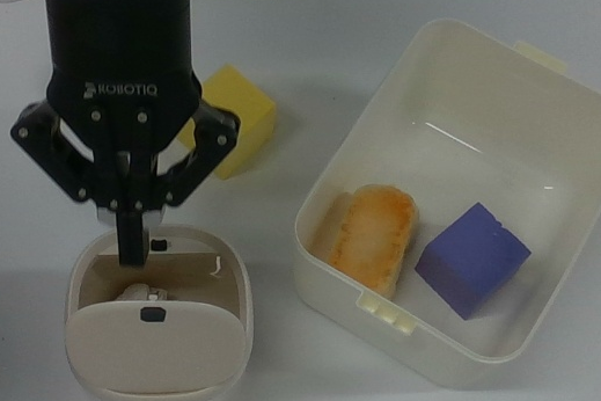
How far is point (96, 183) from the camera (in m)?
0.59
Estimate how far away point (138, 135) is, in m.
0.55
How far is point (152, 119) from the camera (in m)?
0.55
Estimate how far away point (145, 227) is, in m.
0.59
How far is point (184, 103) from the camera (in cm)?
55.0
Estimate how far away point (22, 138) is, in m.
0.57
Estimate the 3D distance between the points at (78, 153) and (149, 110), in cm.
6.6
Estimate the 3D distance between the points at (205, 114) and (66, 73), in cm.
7.9
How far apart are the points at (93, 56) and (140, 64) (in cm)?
2.4
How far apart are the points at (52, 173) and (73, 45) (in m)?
0.09
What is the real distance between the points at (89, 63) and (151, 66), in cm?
3.1
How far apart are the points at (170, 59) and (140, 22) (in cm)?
2.9
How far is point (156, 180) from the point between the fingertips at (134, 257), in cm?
5.4
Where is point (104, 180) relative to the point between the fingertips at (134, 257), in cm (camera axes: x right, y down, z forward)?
-1.3, -4.6, -3.9
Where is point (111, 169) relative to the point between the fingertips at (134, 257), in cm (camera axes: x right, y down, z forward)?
-0.8, -5.2, -4.8
